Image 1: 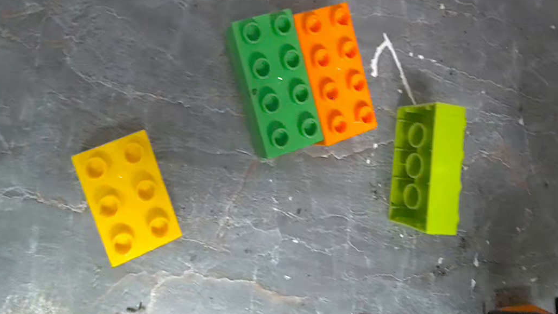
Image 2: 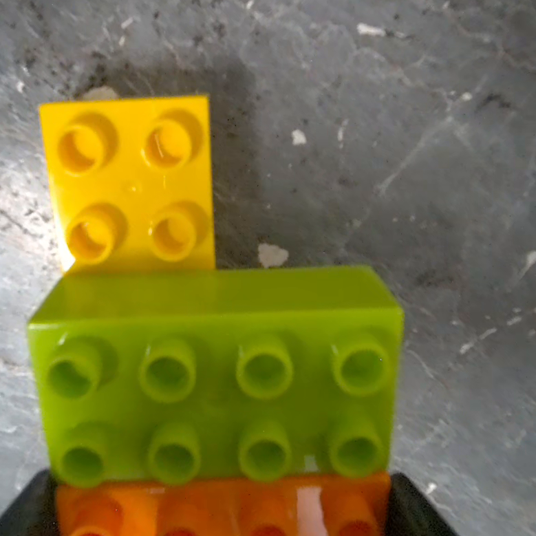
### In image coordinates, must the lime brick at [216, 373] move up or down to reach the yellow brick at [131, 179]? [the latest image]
Up.

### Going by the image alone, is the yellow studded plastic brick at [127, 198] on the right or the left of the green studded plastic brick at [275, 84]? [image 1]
Left.

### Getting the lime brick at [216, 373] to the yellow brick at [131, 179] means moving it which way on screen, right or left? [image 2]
Left.

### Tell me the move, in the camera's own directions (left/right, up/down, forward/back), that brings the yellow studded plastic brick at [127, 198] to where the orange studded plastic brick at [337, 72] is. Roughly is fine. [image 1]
Right: 10 cm, up: 6 cm, forward: 3 cm.

